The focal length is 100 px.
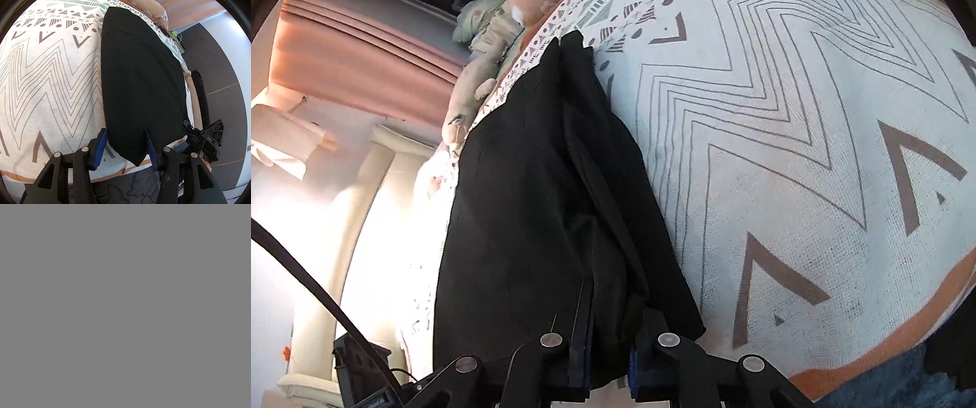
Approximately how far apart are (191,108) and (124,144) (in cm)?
42.8

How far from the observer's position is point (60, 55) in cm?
10.7

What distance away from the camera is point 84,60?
0.131 m

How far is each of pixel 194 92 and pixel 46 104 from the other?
0.591m

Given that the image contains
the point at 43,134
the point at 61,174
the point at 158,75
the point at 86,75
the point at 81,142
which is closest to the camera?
the point at 61,174

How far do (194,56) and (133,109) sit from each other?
1902 mm

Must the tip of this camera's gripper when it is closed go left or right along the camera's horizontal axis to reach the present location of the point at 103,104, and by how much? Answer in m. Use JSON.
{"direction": "left", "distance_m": 0.027}

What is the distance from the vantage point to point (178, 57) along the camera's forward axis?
0.570 meters

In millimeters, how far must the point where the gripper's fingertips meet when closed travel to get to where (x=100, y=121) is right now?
35

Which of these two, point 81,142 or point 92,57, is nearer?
point 81,142

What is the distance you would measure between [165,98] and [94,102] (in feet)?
0.467

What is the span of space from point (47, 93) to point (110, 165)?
132 millimetres

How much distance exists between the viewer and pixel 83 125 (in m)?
0.114

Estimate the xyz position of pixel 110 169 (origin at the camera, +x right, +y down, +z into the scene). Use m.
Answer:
(-0.020, 0.094, 0.122)

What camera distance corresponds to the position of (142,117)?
0.452ft

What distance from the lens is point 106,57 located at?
131mm

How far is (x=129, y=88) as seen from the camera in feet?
0.439

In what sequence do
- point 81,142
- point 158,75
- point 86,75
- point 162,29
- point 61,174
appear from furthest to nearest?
point 162,29 > point 158,75 > point 86,75 > point 81,142 > point 61,174

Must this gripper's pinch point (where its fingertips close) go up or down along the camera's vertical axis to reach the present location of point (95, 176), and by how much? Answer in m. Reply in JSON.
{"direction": "down", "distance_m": 0.064}

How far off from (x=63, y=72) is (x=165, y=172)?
0.515 ft

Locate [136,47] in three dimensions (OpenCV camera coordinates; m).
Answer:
(0.025, -0.117, 0.163)

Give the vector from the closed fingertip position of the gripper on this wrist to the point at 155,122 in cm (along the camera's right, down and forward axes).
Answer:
(5.5, -0.8, 2.6)

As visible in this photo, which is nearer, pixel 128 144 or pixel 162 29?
pixel 128 144

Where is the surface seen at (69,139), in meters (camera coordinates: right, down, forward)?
(-0.067, 0.041, 0.099)

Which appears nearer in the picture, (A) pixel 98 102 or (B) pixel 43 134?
(B) pixel 43 134

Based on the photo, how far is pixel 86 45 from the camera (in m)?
0.138

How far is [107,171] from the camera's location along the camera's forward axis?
11.9 cm
